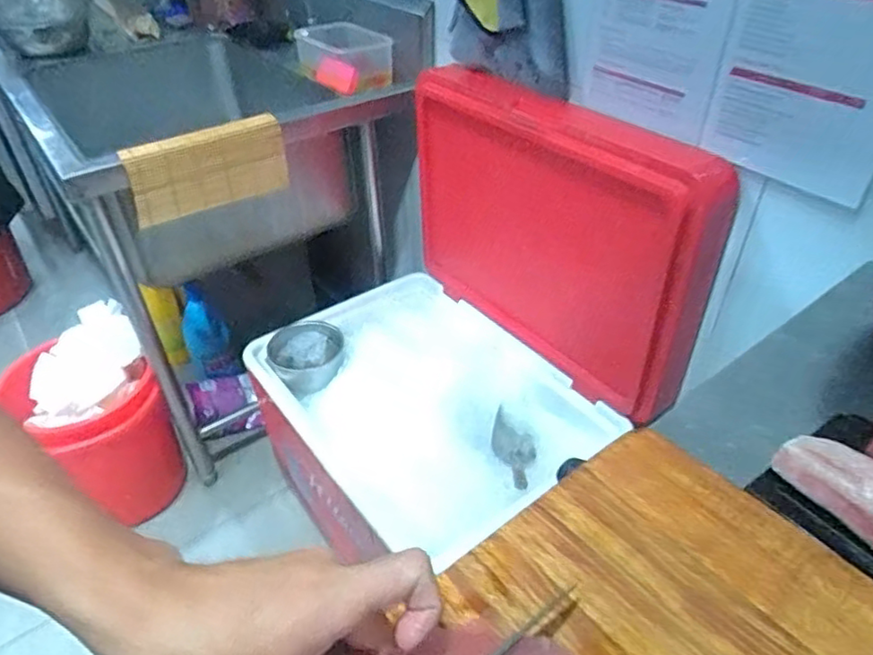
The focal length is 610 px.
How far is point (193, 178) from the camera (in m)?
1.019
